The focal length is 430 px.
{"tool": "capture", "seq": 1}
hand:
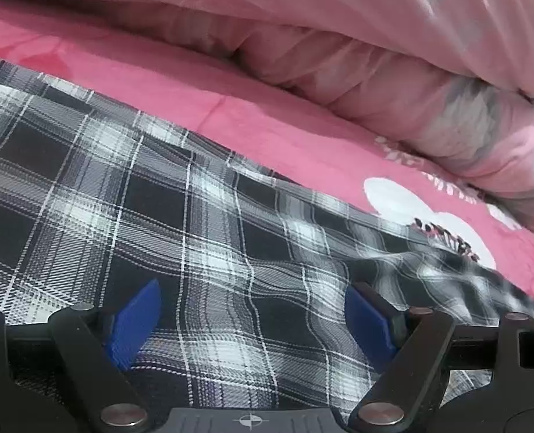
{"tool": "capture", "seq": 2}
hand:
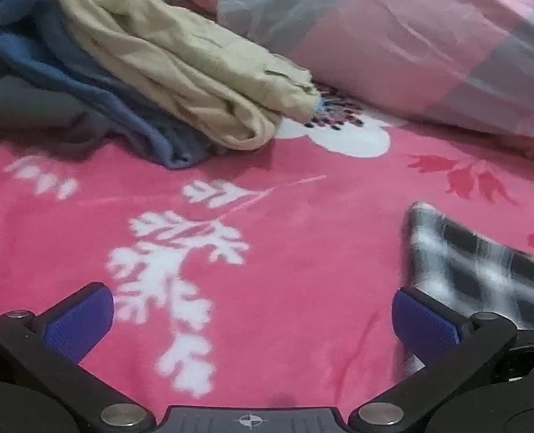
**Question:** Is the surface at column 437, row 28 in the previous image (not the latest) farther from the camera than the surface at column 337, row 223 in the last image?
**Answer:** yes

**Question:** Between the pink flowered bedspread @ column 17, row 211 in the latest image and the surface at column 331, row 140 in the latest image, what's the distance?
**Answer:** 0.318 metres

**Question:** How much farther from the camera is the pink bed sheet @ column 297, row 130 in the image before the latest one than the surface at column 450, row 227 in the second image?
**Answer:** 0.066 metres

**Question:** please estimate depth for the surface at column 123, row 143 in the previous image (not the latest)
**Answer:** 0.215 metres

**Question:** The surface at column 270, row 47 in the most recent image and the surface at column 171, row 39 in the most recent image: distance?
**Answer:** 0.257 metres

